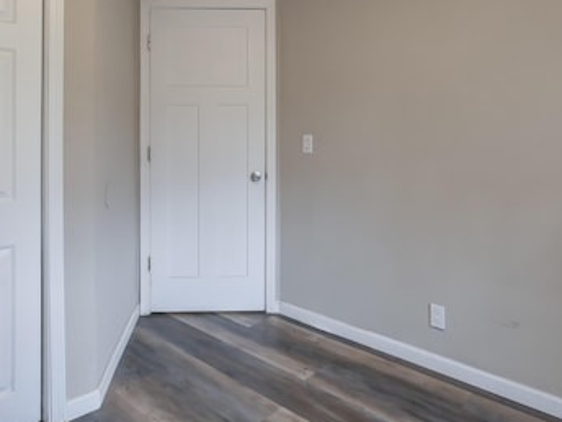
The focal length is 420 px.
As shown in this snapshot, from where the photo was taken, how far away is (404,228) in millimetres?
2368

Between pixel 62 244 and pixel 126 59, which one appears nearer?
pixel 62 244

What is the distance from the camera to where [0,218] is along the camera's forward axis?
5.15 feet

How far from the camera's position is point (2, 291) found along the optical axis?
5.36 feet

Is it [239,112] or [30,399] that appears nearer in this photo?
[30,399]

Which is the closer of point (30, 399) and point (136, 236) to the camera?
point (30, 399)

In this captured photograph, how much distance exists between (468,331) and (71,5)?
2372 mm

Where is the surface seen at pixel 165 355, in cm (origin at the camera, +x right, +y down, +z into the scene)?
(-65, 76, 240)

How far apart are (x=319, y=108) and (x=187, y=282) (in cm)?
144

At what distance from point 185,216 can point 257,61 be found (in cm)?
114

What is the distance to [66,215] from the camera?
172cm

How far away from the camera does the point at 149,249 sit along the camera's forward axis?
281 cm

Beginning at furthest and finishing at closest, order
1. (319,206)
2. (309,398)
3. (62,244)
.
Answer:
(319,206) > (309,398) > (62,244)

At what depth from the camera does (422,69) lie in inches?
85.5

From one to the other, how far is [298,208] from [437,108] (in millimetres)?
1033

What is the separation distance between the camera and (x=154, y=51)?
254cm

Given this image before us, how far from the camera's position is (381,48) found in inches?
89.7

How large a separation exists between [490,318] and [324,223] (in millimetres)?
961

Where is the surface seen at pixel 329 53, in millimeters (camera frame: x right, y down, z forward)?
(284, -969, 2454)

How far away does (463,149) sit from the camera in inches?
83.7

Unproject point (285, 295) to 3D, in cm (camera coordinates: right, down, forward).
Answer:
(1, 52, 291)

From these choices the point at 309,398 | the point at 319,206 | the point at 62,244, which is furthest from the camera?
the point at 319,206

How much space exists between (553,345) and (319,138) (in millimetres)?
1484
